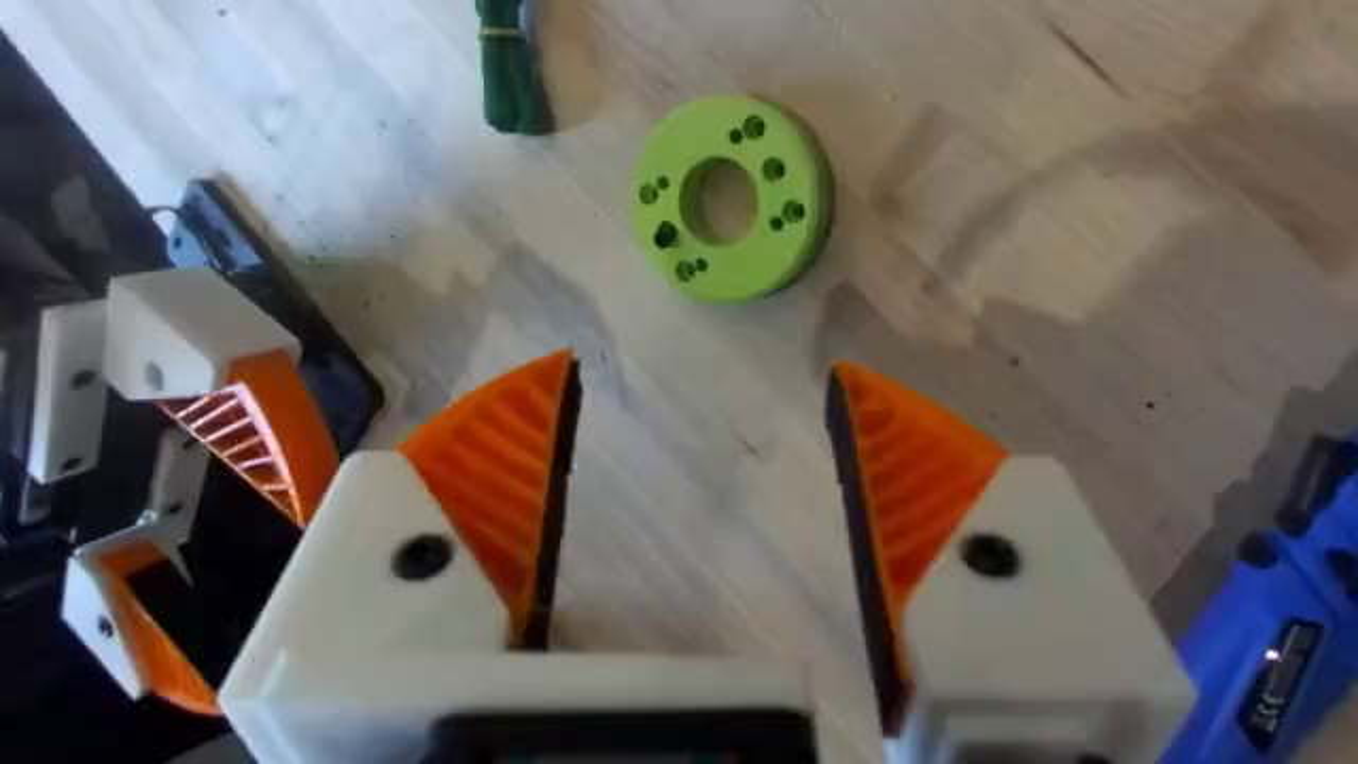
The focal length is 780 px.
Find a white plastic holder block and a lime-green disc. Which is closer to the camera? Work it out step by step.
White plastic holder block: at (185, 325), depth ≈ 24.5 cm
Lime-green disc: at (718, 128), depth ≈ 32.5 cm
Depths: 24.5 < 32.5
Closer to the camera: white plastic holder block
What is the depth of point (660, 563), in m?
0.416
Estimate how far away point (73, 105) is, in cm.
56.6
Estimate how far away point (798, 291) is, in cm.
34.6
